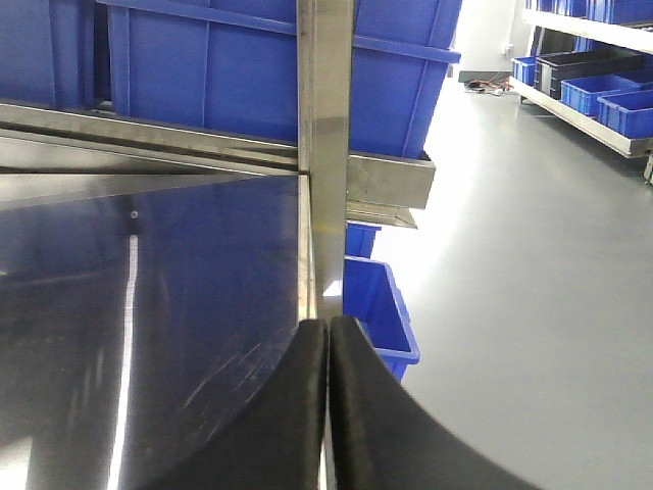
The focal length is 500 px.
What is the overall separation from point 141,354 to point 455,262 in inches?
70.54

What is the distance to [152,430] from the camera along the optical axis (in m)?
0.280

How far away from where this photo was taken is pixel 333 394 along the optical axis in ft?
0.329

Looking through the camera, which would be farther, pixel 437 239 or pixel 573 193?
pixel 573 193

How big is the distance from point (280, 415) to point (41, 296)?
37.7 centimetres

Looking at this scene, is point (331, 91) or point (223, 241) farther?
point (331, 91)

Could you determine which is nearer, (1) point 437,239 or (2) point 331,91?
(2) point 331,91

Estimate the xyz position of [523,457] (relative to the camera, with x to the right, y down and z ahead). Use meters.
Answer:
(0.461, 0.537, 1.199)

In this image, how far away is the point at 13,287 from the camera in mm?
398

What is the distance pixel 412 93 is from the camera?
2.329ft

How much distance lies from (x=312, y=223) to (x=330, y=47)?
225 mm

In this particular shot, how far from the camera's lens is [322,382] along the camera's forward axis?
0.092 meters

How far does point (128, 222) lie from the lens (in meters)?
0.514

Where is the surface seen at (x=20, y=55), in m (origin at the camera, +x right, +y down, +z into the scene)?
(-0.402, -0.228, 0.667)

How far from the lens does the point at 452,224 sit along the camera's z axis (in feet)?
7.607

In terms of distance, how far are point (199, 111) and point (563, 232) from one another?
1988mm

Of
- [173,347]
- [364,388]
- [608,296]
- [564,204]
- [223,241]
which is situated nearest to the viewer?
[364,388]

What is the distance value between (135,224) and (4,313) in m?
0.163

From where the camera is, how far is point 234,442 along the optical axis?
69 millimetres

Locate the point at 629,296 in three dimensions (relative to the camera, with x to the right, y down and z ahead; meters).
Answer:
(1.071, 0.239, 1.815)

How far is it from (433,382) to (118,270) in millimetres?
1170

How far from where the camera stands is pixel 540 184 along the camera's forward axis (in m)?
2.757

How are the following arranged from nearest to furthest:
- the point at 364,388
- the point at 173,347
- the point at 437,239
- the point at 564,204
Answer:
1. the point at 364,388
2. the point at 173,347
3. the point at 437,239
4. the point at 564,204
